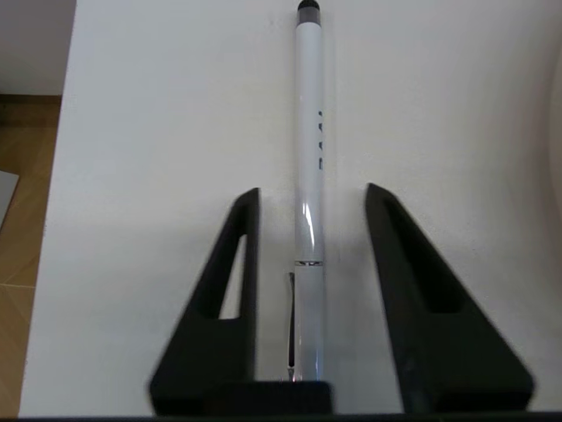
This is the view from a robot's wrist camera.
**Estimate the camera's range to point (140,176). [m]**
0.142

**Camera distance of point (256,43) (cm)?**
14.2

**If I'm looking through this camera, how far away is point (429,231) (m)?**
0.124

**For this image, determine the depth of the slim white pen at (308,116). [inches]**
5.1

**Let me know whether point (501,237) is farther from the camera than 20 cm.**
no

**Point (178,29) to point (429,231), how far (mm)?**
121

